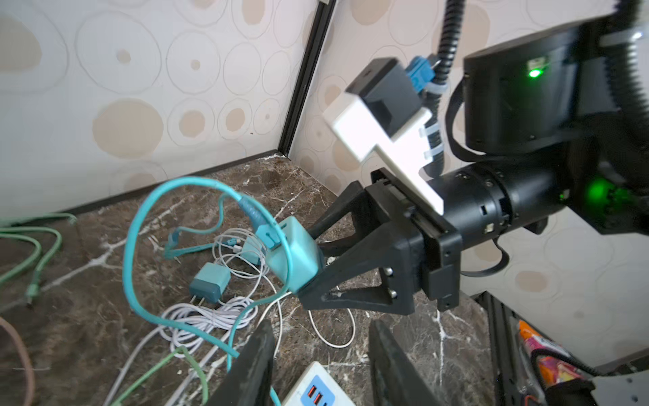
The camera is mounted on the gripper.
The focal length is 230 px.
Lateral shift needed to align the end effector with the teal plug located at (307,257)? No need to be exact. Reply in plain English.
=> Probably 1 cm to the left.
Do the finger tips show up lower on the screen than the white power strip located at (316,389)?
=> No.
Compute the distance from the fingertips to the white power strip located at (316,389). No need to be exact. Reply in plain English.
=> Distance is 25 cm.
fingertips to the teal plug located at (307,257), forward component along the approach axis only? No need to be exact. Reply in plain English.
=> The teal plug located at (307,257) is 6 cm ahead.
